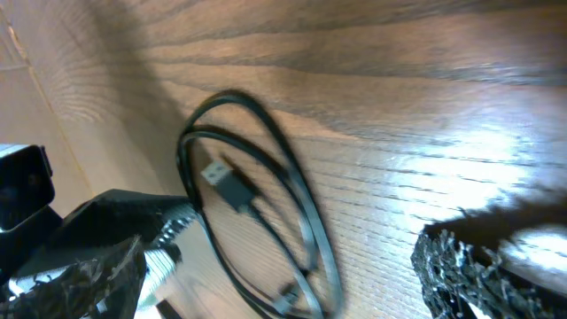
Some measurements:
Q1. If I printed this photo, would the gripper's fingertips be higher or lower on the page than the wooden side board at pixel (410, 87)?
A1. The gripper's fingertips are lower in the photo.

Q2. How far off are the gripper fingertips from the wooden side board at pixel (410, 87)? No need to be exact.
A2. Distance is 66 mm.

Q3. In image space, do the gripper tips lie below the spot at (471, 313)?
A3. No.

